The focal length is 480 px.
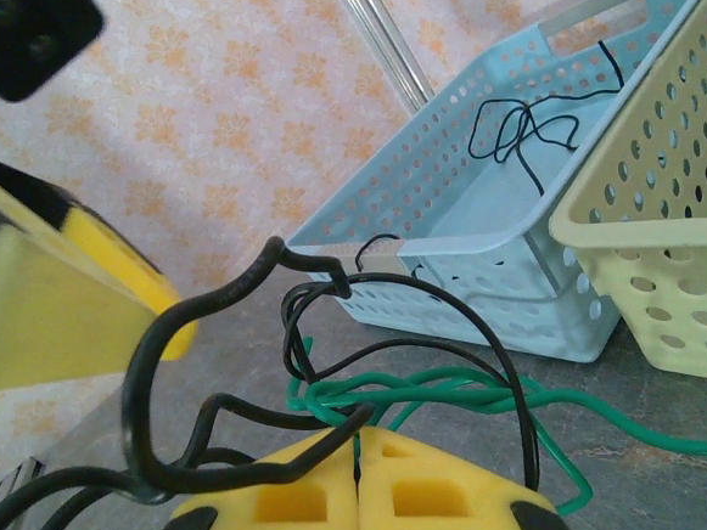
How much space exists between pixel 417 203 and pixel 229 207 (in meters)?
0.341

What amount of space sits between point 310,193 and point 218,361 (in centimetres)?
30.9

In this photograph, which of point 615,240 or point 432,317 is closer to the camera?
point 615,240

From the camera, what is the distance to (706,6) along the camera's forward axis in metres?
0.229

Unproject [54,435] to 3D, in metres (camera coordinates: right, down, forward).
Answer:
(-0.385, 0.220, 0.609)

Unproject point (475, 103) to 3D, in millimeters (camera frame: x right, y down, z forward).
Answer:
(111, -147, 434)

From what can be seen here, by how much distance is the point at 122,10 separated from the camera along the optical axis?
56.6 centimetres

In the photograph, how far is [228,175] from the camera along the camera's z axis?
0.645 m

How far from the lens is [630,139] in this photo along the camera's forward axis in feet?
0.623

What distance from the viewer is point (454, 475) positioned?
7.1cm

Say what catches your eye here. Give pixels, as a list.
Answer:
- green strand (452, 396)

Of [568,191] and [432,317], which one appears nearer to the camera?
[568,191]

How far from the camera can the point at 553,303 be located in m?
0.186

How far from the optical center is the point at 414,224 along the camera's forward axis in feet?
1.287

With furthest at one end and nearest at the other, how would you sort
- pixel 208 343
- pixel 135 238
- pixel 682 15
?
pixel 135 238 → pixel 208 343 → pixel 682 15

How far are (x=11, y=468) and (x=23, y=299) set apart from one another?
2.189ft

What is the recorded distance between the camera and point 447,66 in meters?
0.654

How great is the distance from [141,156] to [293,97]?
216 mm
